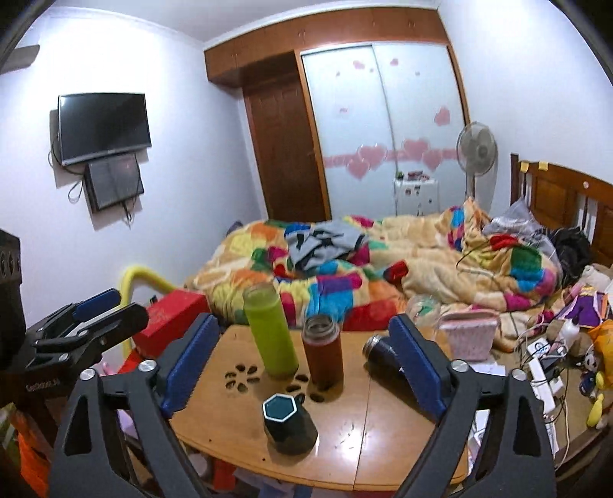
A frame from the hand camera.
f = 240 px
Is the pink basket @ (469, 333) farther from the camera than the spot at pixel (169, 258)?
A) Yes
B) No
B
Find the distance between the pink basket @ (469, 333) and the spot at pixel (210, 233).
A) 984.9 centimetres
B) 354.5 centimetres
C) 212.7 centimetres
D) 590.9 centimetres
C
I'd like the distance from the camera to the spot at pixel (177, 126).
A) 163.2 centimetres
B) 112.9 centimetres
A
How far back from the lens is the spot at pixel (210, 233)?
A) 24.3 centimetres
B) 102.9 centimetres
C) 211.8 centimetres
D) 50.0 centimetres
C
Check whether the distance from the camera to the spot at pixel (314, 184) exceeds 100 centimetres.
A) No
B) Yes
B
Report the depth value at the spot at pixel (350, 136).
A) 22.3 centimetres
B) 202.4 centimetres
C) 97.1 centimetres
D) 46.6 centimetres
B
